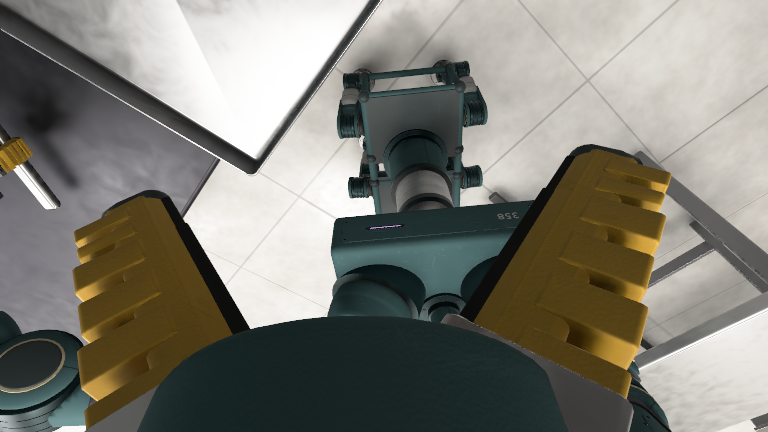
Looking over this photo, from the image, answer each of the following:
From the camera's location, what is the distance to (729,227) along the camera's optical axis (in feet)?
4.204

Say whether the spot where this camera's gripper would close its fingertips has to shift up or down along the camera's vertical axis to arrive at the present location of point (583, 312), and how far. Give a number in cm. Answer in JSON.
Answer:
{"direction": "down", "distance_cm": 1.8}

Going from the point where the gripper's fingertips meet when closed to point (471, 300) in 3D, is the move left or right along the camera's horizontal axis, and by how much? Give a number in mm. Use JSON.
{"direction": "right", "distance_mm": 21}

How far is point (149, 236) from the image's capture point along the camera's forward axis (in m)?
0.092

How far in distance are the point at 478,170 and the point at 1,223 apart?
49.35 inches

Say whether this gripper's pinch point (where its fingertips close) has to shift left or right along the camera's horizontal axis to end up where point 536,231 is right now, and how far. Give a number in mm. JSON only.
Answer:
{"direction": "right", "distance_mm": 37}

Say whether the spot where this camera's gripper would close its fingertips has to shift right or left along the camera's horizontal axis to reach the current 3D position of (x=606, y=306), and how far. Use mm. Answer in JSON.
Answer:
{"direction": "right", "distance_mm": 42}

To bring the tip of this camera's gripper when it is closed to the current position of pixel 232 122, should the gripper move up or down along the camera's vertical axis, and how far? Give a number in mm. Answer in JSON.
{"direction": "up", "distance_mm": 169}

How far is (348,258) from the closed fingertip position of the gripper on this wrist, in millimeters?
529

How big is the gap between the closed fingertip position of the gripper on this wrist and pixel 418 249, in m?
0.520

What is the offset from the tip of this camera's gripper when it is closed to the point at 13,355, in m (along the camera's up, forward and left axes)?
(-0.154, 0.295, 0.400)

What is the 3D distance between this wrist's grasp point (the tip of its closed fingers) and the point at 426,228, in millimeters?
539

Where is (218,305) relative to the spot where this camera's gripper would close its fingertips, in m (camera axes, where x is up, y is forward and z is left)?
(-0.020, -0.042, 0.028)

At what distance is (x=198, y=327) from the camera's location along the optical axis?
0.069 m

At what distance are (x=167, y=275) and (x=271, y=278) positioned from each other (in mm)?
2184

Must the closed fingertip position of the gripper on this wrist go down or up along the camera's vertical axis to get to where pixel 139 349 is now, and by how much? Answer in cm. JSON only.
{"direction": "down", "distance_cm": 2.6}

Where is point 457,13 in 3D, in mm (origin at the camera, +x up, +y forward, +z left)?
(730, 1366, -265)

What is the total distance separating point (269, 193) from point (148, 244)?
1.791 m

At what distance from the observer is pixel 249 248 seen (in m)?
2.014

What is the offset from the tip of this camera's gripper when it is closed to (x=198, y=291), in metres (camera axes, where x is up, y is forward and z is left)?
(-0.018, -0.041, 0.033)
